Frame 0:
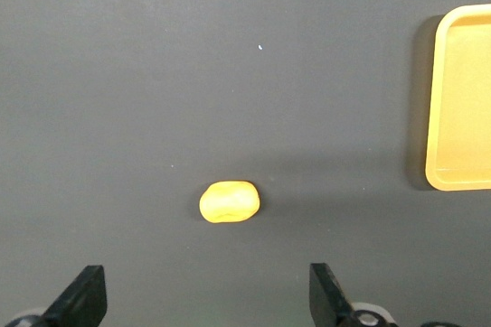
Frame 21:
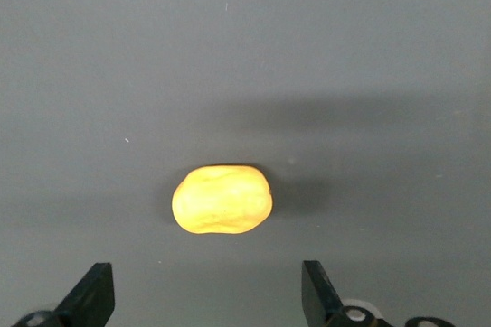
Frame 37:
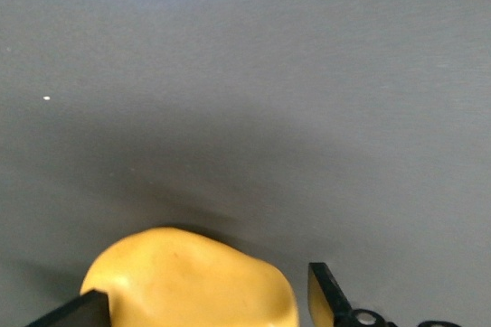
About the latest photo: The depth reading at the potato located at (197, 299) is 14 centimeters.
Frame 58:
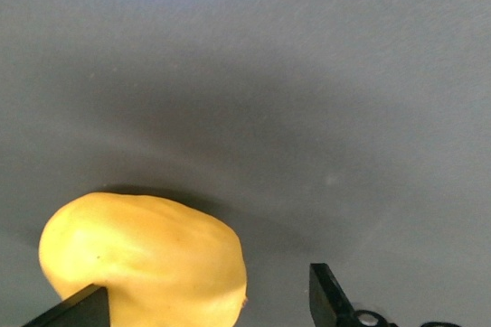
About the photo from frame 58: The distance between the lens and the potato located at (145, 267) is 14 centimeters.
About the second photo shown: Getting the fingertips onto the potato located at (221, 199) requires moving 0 centimeters to the right, 1 centimeter up and 14 centimeters forward.
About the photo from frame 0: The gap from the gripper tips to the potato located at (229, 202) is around 35 centimeters.
